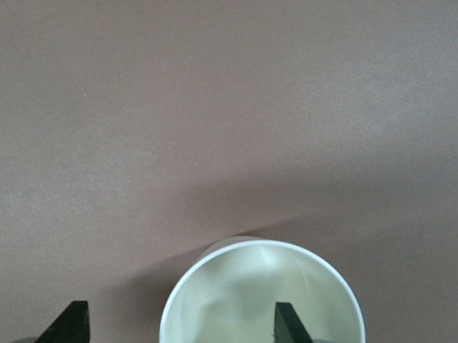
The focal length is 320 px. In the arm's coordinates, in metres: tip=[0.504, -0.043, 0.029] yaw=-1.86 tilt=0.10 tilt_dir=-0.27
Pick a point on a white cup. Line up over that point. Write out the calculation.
White cup: at (216, 331)
Where the gripper would land: (181, 319)
Error right in the image ≈ 0.018 m
Error up in the image ≈ -0.015 m
Image right, in the arm's axes = (cos(yaw), sin(yaw)) = (cos(-1.86), sin(-1.86)) = (-0.285, -0.958)
Image up, in the arm's axes = (-sin(yaw), cos(yaw)) = (0.958, -0.285)
Move = error right × image right + error up × image up = 0.018 × (-0.285, -0.958) + (-0.015) × (0.958, -0.285) = (-0.019, -0.013) m
New position = tip + move = (0.504, -0.043) + (-0.019, -0.013) = (0.485, -0.056) m
Length of the move = √((-0.019)² + (-0.013)²) = 0.023 m
Lined up before moving (within 0.02 m)? 0.023 ≥ 0.02, so no
